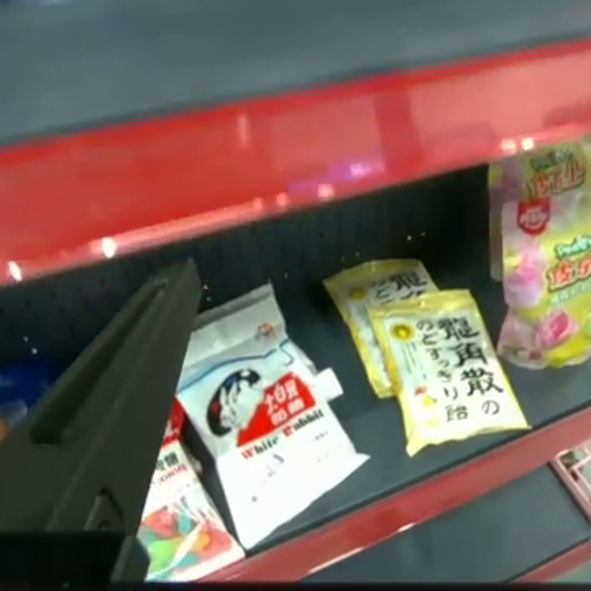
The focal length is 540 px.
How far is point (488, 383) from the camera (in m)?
0.583
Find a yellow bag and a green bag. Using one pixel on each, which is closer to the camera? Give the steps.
Yellow bag: pixel (452, 365), depth: about 59.0 cm
Green bag: pixel (554, 247), depth: about 53.3 cm
Comparison: 53.3 < 59.0
Closer to the camera: green bag
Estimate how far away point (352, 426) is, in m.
0.563
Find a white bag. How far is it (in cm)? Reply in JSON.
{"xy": [263, 417], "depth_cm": 52.4}
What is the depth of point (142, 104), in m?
0.179
